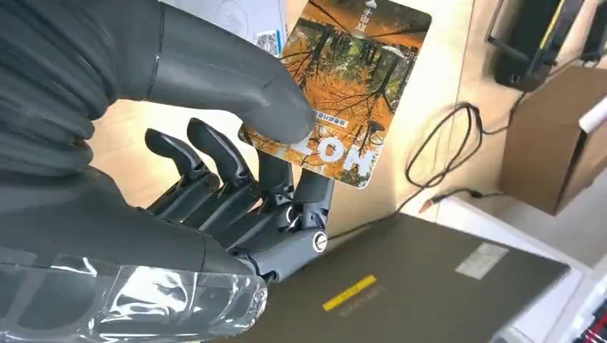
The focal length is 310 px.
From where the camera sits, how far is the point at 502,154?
2.128 ft

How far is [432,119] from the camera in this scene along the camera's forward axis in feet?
1.589

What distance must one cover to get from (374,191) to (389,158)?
5.7cm

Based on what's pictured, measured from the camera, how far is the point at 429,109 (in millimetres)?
472

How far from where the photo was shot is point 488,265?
339mm

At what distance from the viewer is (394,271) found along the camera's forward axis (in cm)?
37.6

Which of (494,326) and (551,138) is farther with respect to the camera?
(551,138)

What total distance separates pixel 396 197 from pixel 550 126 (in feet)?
1.045

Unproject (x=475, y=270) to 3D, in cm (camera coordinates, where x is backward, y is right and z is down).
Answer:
(-33.8, 18.8, 10.7)

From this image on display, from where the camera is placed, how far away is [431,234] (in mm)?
425

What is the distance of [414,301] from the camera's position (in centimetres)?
32.1

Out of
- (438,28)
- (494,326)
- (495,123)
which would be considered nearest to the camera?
(494,326)

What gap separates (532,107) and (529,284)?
42.6 cm

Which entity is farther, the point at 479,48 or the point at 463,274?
the point at 479,48

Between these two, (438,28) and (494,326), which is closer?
(494,326)

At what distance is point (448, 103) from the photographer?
1.607 ft

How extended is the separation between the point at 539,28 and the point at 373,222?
385 millimetres

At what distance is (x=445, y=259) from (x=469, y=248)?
0.035 metres

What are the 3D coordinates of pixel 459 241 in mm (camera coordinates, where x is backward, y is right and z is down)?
(-393, 198, 86)

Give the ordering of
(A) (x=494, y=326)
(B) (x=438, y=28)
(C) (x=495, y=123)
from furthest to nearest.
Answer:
(C) (x=495, y=123), (B) (x=438, y=28), (A) (x=494, y=326)

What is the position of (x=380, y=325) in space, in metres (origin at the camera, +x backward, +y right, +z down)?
(-0.306, 0.076, 0.151)

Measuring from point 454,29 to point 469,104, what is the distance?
140 millimetres

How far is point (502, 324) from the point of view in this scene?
267 millimetres
